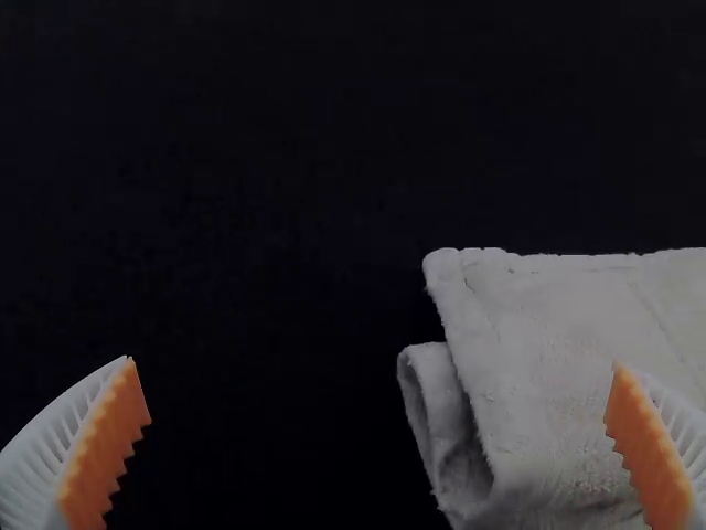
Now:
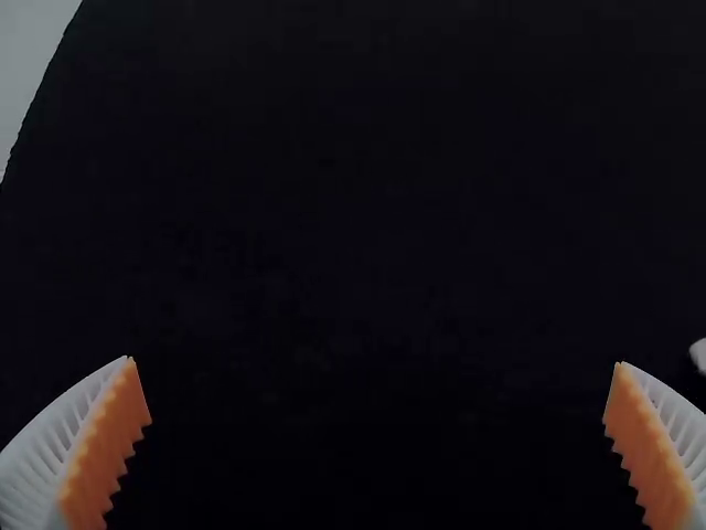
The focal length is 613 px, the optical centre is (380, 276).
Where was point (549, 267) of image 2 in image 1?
[497, 163]
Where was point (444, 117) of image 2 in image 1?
[388, 20]
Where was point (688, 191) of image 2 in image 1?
[646, 100]
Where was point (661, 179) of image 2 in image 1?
[616, 87]
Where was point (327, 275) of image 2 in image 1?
[261, 169]
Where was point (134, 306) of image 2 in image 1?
[64, 209]
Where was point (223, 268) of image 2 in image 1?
[155, 166]
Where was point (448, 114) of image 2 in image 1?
[392, 17]
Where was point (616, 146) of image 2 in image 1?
[568, 53]
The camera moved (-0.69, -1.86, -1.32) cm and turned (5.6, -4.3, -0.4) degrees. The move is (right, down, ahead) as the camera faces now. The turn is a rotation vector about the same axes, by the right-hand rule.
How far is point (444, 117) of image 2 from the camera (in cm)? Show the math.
Same point in image 1: (388, 20)
Lens distortion: too large to triangulate
Depth by eye ≈ 31.5 cm
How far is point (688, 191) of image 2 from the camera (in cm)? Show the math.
Same point in image 1: (646, 100)
Lens distortion: too large to triangulate
Depth by eye ≈ 30.3 cm
